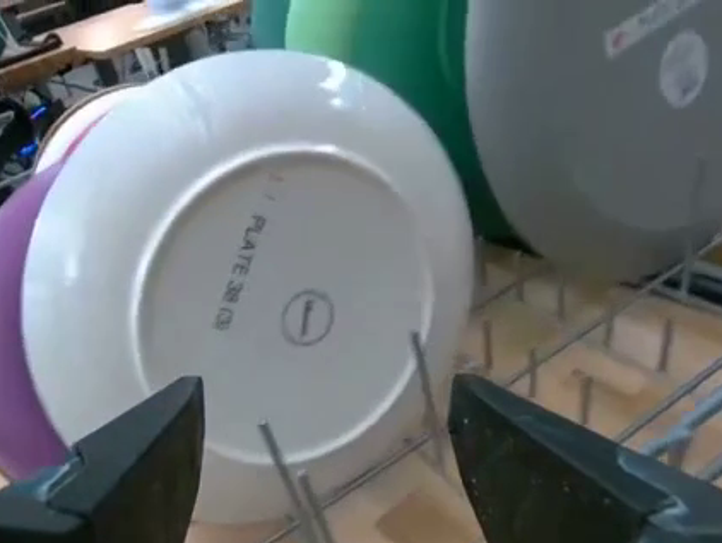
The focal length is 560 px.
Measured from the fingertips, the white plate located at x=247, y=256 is 9 centimetres away.
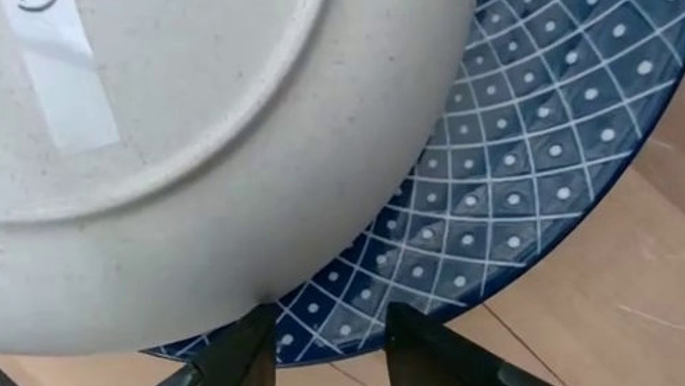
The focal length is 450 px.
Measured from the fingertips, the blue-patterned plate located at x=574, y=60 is 8 centimetres away.
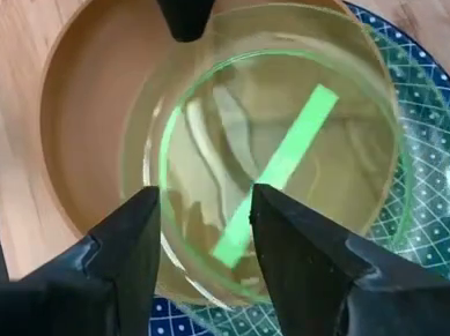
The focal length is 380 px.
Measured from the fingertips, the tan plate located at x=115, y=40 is 13 centimetres away.
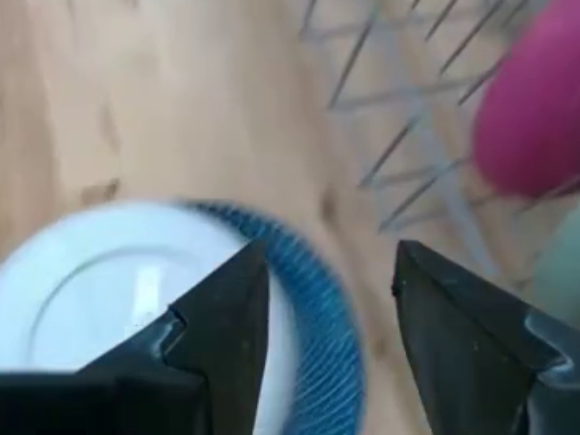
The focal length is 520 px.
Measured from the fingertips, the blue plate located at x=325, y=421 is 25 centimetres away.
